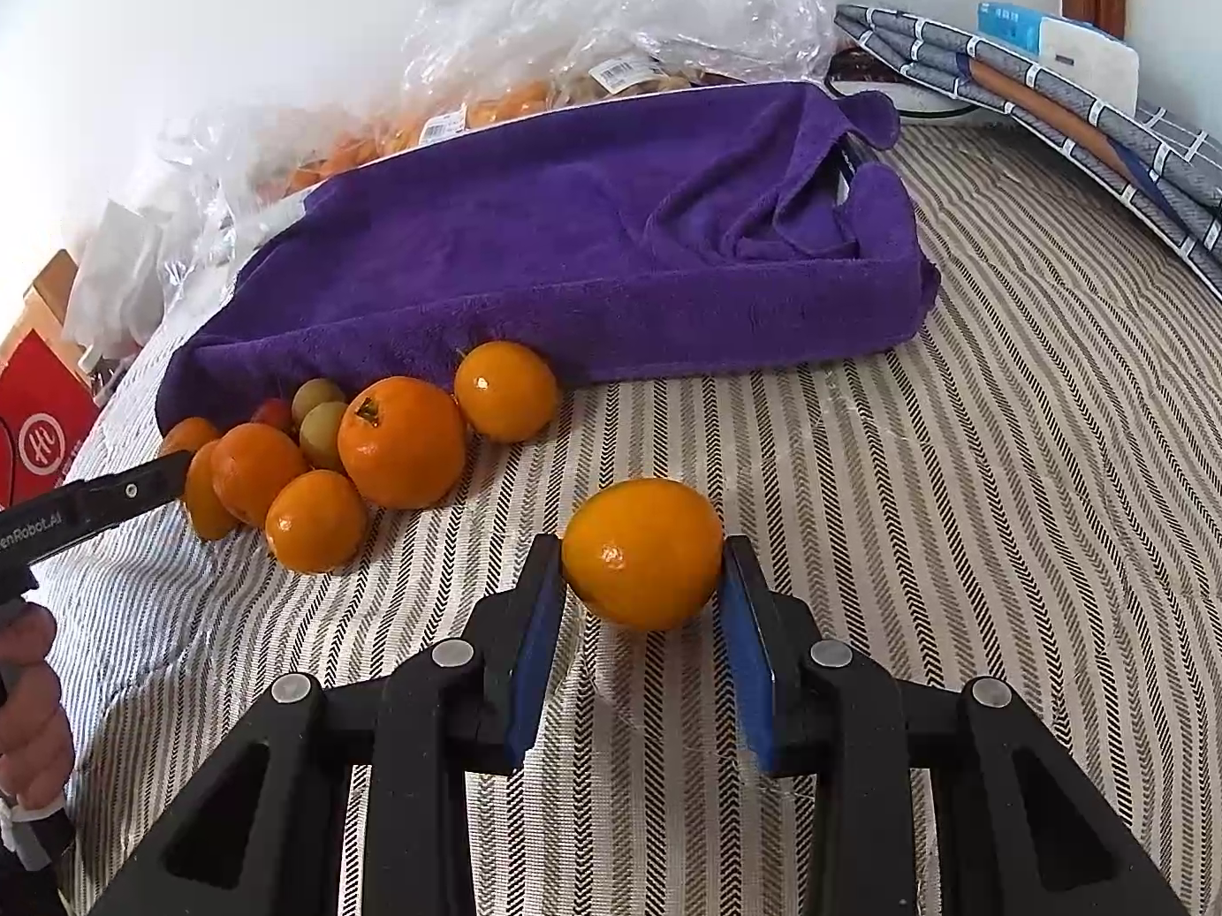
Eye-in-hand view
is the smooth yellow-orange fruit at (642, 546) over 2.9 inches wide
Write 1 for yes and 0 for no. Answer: 0
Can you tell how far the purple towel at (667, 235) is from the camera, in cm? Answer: 22.5 centimeters
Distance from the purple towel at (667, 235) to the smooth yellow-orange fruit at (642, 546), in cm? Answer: 15.9 centimeters
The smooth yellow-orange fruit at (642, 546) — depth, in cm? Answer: 10.3 centimeters
